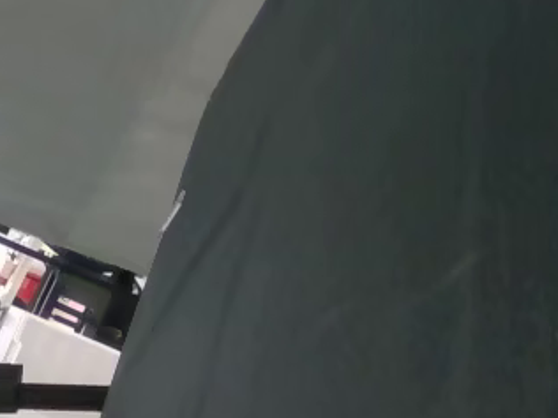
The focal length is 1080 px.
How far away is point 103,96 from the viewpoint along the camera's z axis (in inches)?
47.27

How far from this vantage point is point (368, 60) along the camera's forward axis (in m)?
0.473

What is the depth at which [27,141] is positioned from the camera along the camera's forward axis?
4.176ft

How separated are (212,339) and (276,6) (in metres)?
0.382

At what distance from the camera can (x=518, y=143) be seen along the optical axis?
28.4cm

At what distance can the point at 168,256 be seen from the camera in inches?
30.44

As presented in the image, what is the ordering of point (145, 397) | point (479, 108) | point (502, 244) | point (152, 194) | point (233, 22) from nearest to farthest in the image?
1. point (502, 244)
2. point (479, 108)
3. point (145, 397)
4. point (233, 22)
5. point (152, 194)

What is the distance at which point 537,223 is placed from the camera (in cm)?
25.5

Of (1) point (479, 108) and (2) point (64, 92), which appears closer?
(1) point (479, 108)

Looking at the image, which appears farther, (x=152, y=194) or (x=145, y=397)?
(x=152, y=194)

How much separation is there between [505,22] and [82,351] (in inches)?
95.09

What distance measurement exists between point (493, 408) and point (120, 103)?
3.306 ft

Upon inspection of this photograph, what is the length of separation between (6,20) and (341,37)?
681mm

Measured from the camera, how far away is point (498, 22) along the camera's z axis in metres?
0.338

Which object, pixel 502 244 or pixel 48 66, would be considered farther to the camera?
pixel 48 66

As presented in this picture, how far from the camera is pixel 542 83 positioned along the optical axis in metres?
0.286

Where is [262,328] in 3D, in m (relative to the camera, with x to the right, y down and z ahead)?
(-0.007, 0.049, 0.446)

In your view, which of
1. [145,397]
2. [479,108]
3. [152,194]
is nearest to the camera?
[479,108]

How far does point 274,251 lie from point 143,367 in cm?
22.1

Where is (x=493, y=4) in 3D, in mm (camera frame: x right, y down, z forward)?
(69, -66, 349)

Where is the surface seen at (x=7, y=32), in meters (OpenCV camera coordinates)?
(-0.294, -0.192, 1.147)

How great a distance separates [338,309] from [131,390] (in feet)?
1.131

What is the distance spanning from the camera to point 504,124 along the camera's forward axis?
299 mm
